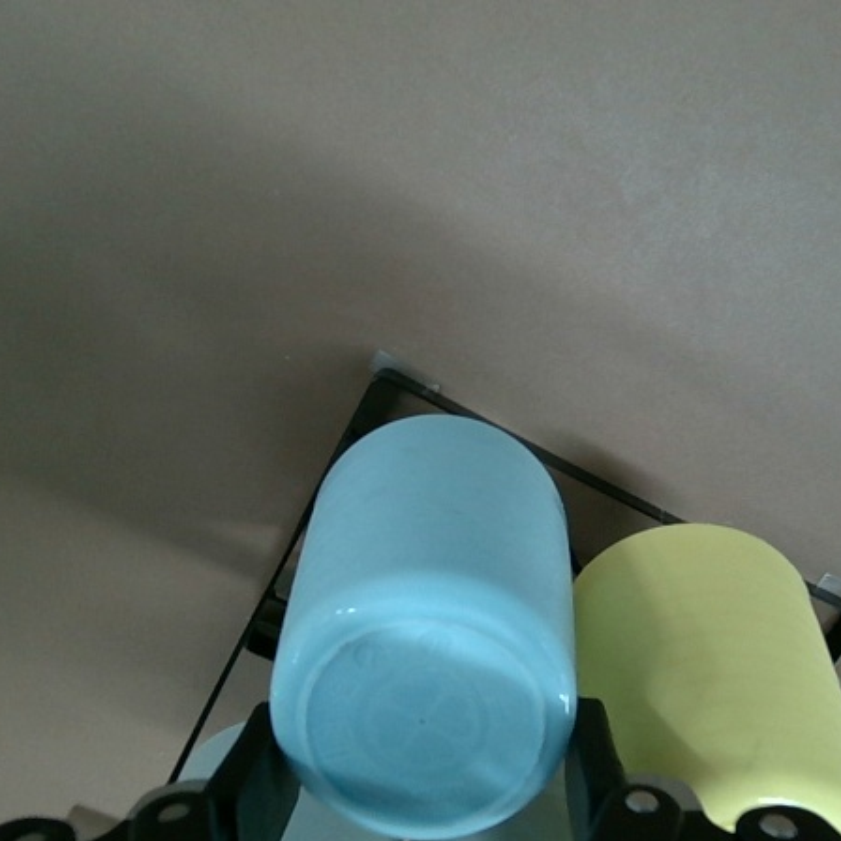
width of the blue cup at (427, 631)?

5.5cm

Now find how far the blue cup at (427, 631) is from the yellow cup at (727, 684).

7.9cm

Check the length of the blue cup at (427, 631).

9.4cm

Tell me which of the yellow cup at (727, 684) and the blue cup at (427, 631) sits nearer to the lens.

The blue cup

